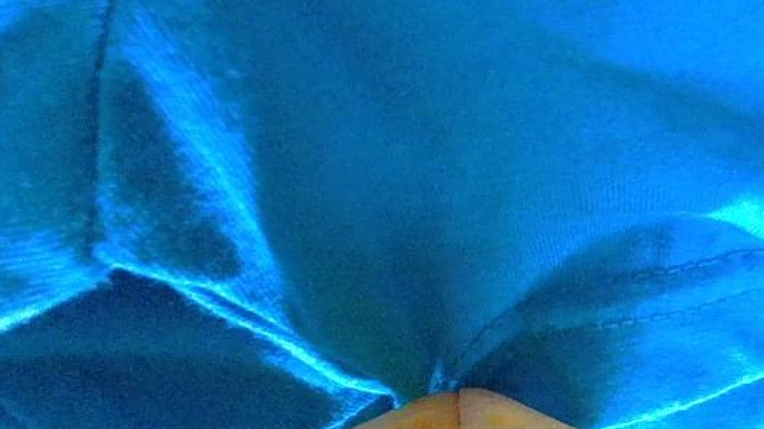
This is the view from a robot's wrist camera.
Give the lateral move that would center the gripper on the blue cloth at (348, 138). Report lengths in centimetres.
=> Left 1.5 cm
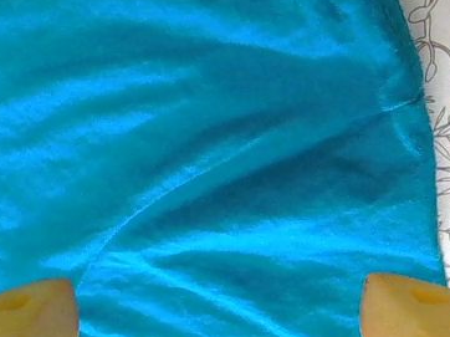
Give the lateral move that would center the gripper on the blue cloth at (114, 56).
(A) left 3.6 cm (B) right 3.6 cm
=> A
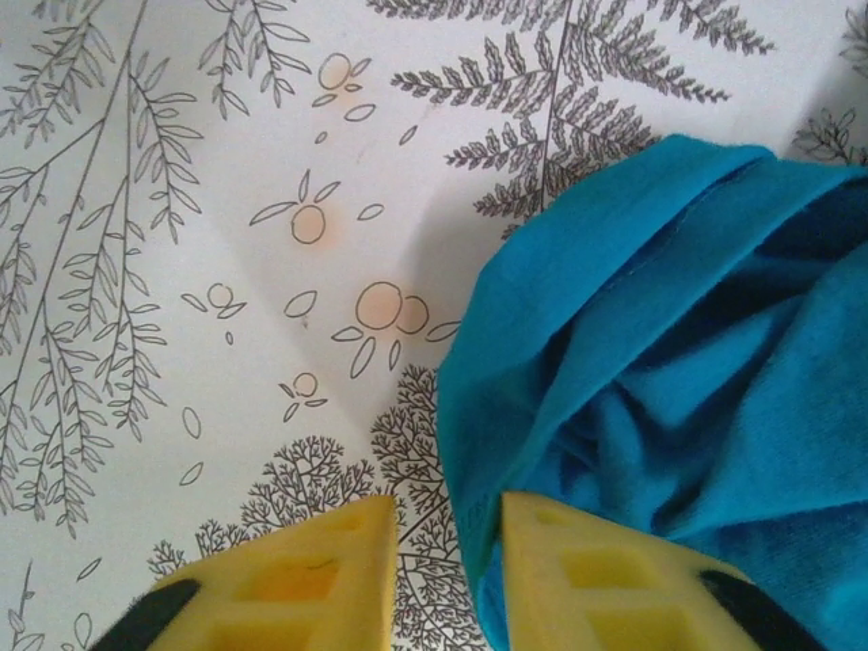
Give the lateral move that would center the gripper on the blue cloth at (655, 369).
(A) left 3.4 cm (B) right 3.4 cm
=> B
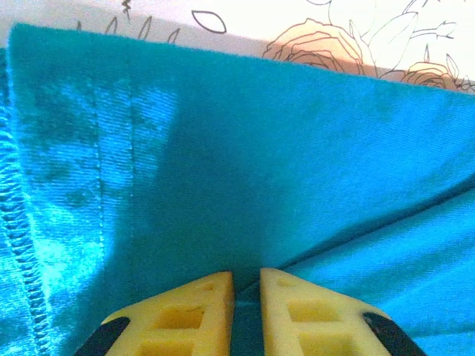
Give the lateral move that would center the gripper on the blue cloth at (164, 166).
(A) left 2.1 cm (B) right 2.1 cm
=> A
